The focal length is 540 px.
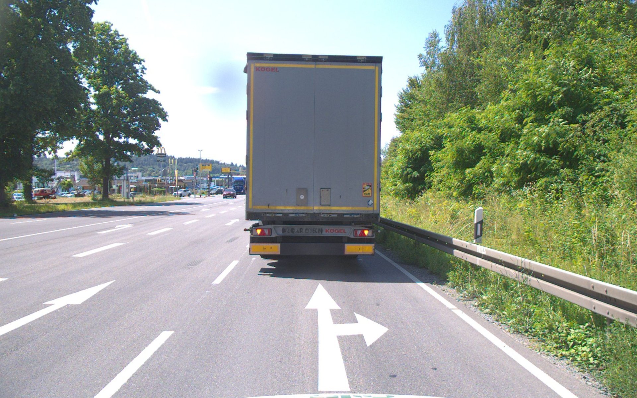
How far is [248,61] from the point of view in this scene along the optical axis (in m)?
9.98

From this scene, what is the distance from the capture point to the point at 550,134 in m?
15.2

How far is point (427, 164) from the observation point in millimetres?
30690

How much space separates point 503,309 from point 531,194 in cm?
1079

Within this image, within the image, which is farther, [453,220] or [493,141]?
[493,141]

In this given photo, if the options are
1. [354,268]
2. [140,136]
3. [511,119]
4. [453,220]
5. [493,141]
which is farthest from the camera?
[140,136]

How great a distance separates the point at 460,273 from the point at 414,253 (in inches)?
121

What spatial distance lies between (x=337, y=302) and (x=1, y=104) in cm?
2927

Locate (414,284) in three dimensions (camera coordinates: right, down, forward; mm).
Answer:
(1571, 1460, 9279)

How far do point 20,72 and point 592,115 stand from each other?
30592 millimetres

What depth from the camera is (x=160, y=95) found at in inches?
2233

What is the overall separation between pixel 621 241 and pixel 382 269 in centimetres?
439

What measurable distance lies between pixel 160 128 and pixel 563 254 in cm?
5530

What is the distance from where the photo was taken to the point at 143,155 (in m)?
61.5

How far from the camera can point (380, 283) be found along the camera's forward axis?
31.0 feet

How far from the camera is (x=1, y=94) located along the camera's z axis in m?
29.8

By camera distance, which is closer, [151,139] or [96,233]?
[96,233]

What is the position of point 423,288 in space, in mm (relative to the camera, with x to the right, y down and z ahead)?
(1657, 1459, 8880)

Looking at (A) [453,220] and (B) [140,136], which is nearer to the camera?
(A) [453,220]

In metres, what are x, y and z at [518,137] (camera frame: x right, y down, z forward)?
(6.48, -1.86, 17.83)

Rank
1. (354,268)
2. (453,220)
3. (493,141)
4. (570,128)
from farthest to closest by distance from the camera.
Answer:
(493,141) → (453,220) → (570,128) → (354,268)

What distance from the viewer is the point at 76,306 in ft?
23.4

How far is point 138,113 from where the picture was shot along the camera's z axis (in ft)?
180
